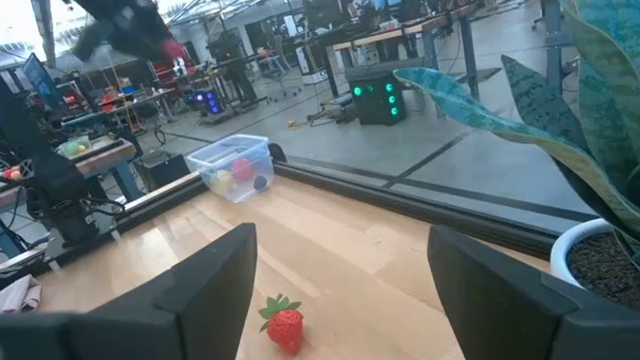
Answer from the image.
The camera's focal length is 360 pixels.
How far away does the surface at (x=433, y=337) sit from the point where this was shot?
a: 27.3 centimeters
b: 13.3 centimeters
a
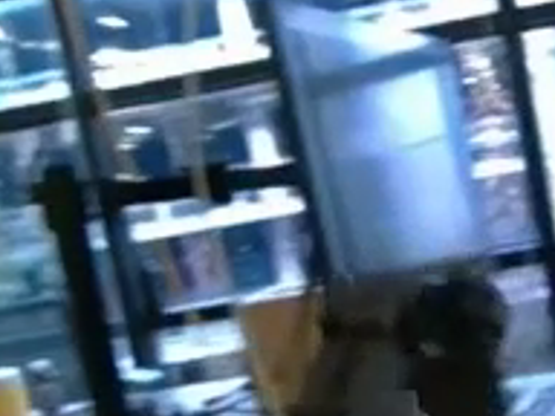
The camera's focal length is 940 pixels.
How far away does the surface at (x=452, y=313) sit from the point where this was shot?
a: 186.7 centimeters
b: 54.5 centimeters
c: 100.9 centimeters
d: 345.6 centimeters
b
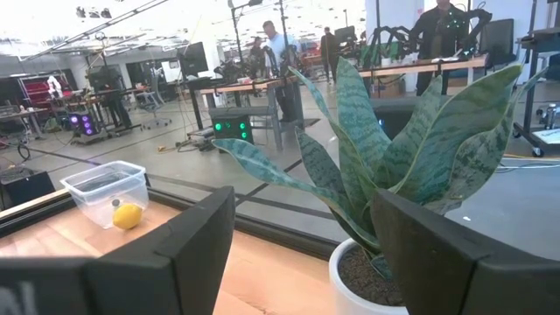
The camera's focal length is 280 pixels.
How far away does the surface at (x=189, y=282) sit from the point where this was shot?
a: 6.4 centimeters
b: 13.4 centimeters
a
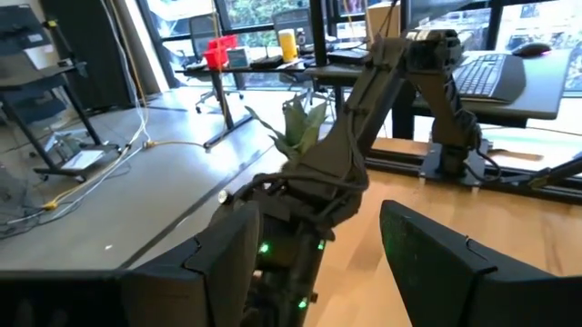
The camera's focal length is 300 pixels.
How far away does the surface at (x=518, y=91) sit from the point where this was shot?
a: 41.3 centimeters
b: 83.9 centimeters
b
